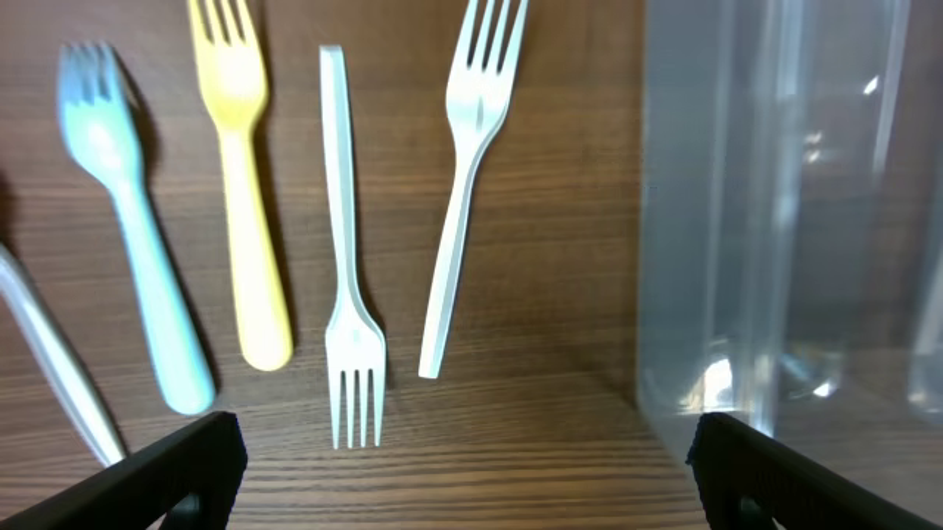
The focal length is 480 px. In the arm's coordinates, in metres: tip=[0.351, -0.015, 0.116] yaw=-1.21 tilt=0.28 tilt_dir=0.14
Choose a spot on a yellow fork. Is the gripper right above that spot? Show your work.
Yellow fork: pixel (230, 68)
Where the gripper would land: (451, 290)
Offset right in the image: about -0.089 m
Offset up in the image: about 0.093 m
Image right, in the arm's axes = (cos(yaw), sin(yaw)) = (cos(-1.21), sin(-1.21)) = (0.353, -0.936)
Image up, in the arm's axes = (-sin(yaw), cos(yaw)) = (0.936, 0.353)
Move = offset right * image right + offset up * image up = -0.089 * (0.353, -0.936) + 0.093 * (0.936, 0.353) = (0.056, 0.116) m
Target = tip + move = (0.351, -0.015) + (0.056, 0.116) = (0.407, 0.101) m
Length of the move = sqrt(0.056^2 + 0.116^2) = 0.129 m
Lined up (within 0.02 m)? 0.129 >= 0.02, so no
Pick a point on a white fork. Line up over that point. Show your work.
White fork: pixel (479, 81)
Where the gripper would land: (451, 290)
Offset right in the image: about 0.011 m
Offset up in the image: about 0.091 m
Image right, in the arm's axes = (cos(yaw), sin(yaw)) = (cos(-1.21), sin(-1.21)) = (0.353, -0.936)
Image up, in the arm's axes = (-sin(yaw), cos(yaw)) = (0.936, 0.353)
Move = offset right * image right + offset up * image up = 0.011 * (0.353, -0.936) + 0.091 * (0.936, 0.353) = (0.089, 0.022) m
Target = tip + move = (0.351, -0.015) + (0.089, 0.022) = (0.440, 0.007) m
Length of the move = sqrt(0.089^2 + 0.022^2) = 0.092 m
Lined up before moving (within 0.02 m)? 0.092 >= 0.02, so no
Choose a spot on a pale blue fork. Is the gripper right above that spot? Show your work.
Pale blue fork: pixel (96, 124)
Where the gripper would land: (451, 290)
Offset right in the image: about -0.139 m
Offset up in the image: about 0.070 m
Image right, in the arm's axes = (cos(yaw), sin(yaw)) = (cos(-1.21), sin(-1.21)) = (0.353, -0.936)
Image up, in the arm's axes = (-sin(yaw), cos(yaw)) = (0.936, 0.353)
Move = offset right * image right + offset up * image up = -0.139 * (0.353, -0.936) + 0.070 * (0.936, 0.353) = (0.016, 0.155) m
Target = tip + move = (0.351, -0.015) + (0.016, 0.155) = (0.367, 0.140) m
Length of the move = sqrt(0.016^2 + 0.155^2) = 0.156 m
Lined up (within 0.02 m)? 0.156 >= 0.02, so no
